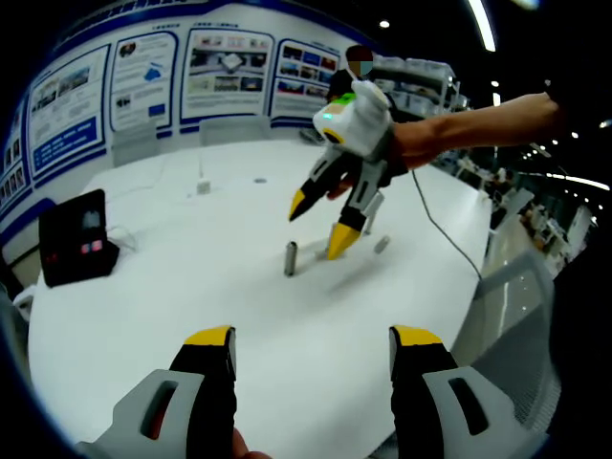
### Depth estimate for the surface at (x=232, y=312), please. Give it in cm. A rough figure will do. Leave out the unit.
23

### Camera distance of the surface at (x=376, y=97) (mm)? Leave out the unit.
150

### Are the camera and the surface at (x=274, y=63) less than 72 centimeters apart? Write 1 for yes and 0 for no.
0

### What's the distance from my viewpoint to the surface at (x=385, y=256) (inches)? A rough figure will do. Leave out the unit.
14

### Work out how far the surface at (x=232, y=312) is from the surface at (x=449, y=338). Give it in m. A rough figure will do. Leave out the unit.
0.32

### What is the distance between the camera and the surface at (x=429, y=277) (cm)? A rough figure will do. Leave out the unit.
33

